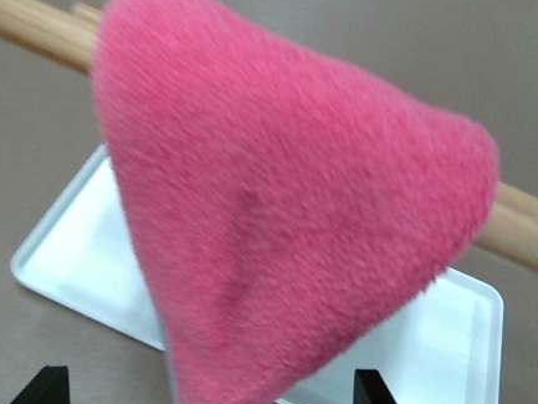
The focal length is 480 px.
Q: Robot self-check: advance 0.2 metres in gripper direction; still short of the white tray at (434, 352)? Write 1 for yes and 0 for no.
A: 0
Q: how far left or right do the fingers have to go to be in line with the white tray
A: 0.11 metres to the right or so.
